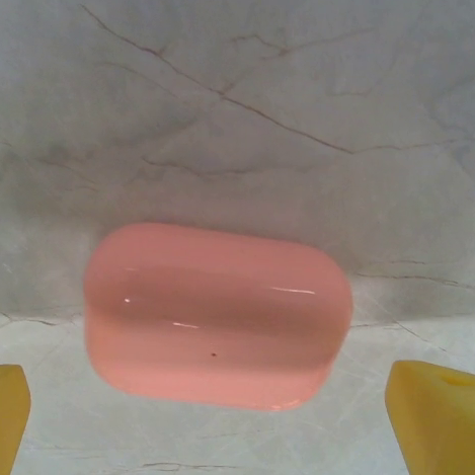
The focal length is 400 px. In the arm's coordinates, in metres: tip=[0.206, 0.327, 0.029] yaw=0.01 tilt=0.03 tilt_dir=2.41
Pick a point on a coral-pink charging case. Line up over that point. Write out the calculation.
Coral-pink charging case: pixel (217, 315)
Going straight down, the gripper lands at: (206, 383)
Error right in the image ≈ 0.002 m
Error up in the image ≈ 0.021 m
Image right, in the arm's axes = (cos(yaw), sin(yaw)) = (cos(0.01), sin(0.01)) = (1.000, 0.010)
Image up, in the arm's axes = (-sin(yaw), cos(yaw)) = (-0.010, 1.000)
Move = error right × image right + error up × image up = 0.002 × (1.000, 0.010) + 0.021 × (-0.010, 1.000) = (0.002, 0.021) m
Target = tip + move = (0.206, 0.327) + (0.002, 0.021) = (0.208, 0.348) m
Distance to move = √(0.002² + 0.021²) = 0.021 m
Lined up to begin with (within 0.02 m)? 0.021 ≥ 0.02, so no
